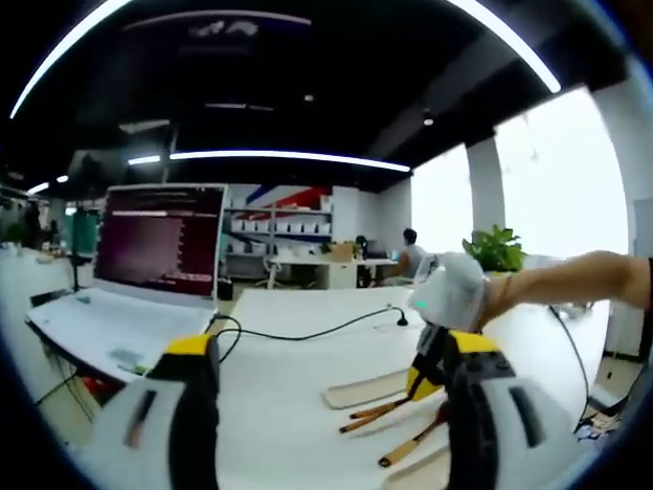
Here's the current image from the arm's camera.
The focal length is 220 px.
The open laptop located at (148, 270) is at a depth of 322 millimeters.
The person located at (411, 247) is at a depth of 2800 millimeters.
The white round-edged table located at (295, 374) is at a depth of 360 millimeters.
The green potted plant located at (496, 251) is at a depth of 829 millimeters.
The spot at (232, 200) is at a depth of 4911 millimeters.
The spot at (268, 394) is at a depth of 288 millimeters.
